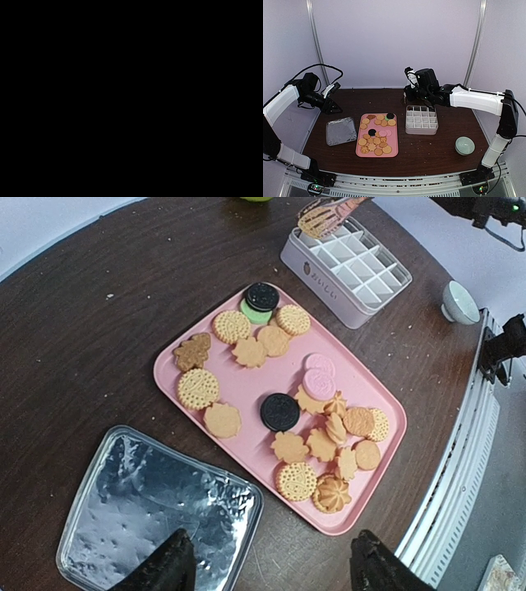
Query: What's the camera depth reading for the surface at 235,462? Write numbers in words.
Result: Thirty centimetres.
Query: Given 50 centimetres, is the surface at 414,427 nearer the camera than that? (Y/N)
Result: Y.
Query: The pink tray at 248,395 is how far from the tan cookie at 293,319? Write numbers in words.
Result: Twelve centimetres.
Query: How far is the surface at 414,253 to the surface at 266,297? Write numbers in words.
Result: Fifty centimetres.
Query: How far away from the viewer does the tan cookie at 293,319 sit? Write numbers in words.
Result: Thirty-six centimetres.
